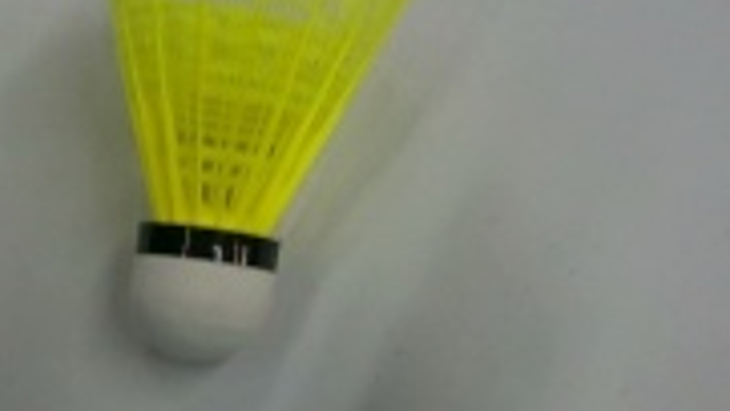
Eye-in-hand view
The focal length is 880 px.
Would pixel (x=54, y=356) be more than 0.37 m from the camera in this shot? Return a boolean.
false
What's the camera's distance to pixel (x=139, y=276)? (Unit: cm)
Pixel (x=139, y=276) lies at roughly 15.4 cm from the camera.
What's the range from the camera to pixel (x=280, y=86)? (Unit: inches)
In this image, the depth of pixel (x=280, y=86) is roughly 6.0 in.
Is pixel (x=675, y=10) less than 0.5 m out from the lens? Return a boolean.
true
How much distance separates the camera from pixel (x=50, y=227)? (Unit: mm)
Measured from the camera, pixel (x=50, y=227) is 178 mm away.
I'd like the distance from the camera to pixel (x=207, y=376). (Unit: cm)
The camera sees pixel (x=207, y=376) at a depth of 17.0 cm.
